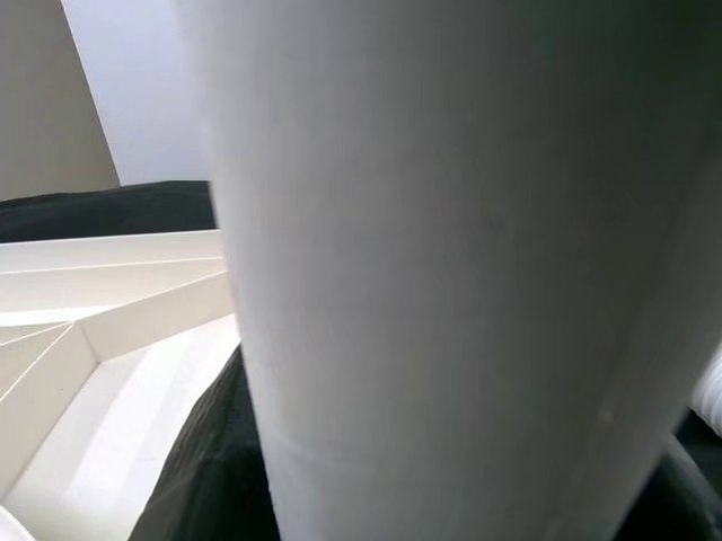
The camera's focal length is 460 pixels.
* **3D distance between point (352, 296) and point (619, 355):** 3.1 cm
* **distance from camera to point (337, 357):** 5.1 cm
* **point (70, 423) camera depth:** 22.7 cm
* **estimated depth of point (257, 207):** 5.1 cm
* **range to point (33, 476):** 20.0 cm
